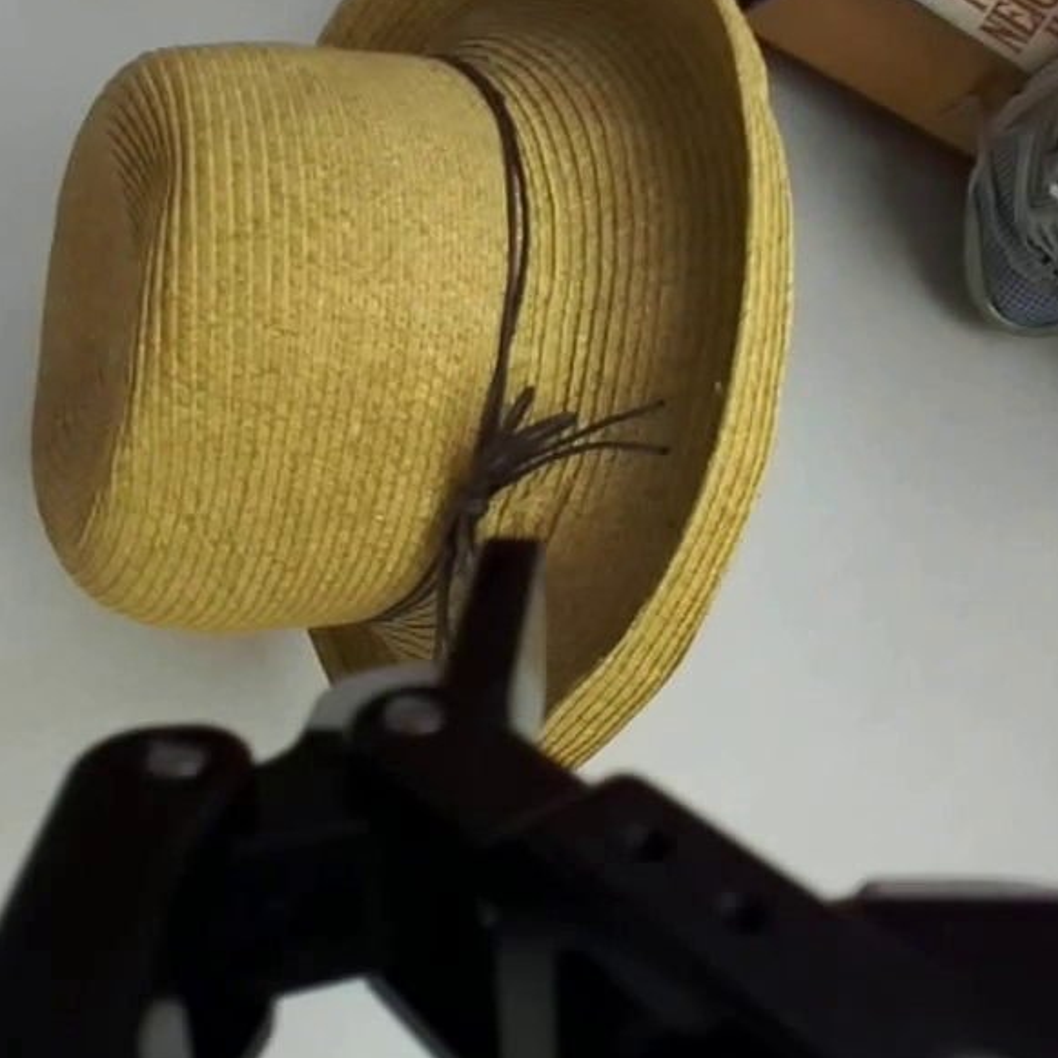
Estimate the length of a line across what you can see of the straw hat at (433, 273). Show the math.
Real span ~ 20.0 cm
Edge pixels: (74, 154), (779, 388)
Span in pixels = sqrt((779 - 74)**2 + (388 - 154)**2) = 743 px
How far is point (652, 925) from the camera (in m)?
0.08
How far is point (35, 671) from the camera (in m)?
0.58
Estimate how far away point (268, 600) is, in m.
0.35
